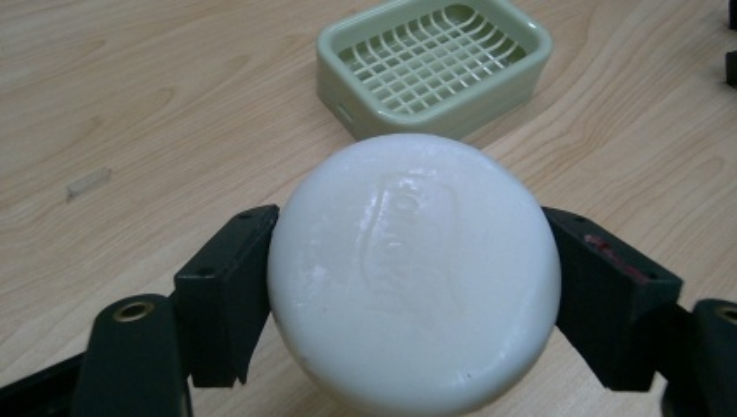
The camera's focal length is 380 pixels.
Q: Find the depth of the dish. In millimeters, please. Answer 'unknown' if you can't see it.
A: 220 mm.
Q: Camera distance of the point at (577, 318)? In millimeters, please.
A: 78 mm.
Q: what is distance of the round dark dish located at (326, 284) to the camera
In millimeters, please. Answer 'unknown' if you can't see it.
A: unknown
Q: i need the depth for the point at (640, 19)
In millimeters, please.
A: 280 mm.
